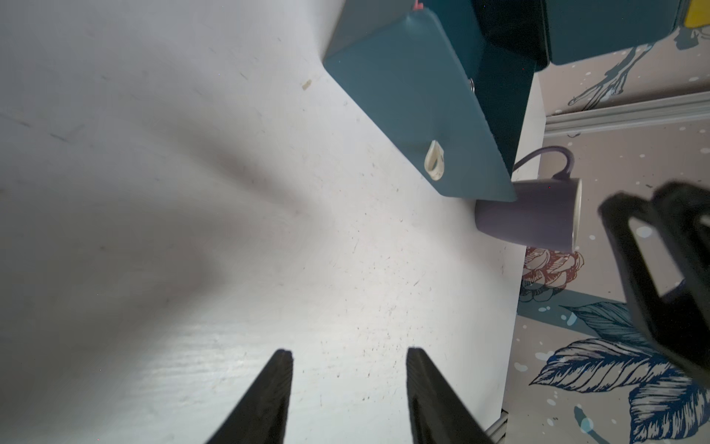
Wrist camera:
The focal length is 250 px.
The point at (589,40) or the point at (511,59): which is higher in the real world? the point at (589,40)
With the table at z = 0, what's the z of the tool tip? 2 inches
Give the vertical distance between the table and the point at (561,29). 4 inches
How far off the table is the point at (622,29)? 5 inches
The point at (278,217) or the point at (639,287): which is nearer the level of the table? the point at (278,217)
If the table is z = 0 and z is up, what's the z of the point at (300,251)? 0 inches
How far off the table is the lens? 5 inches
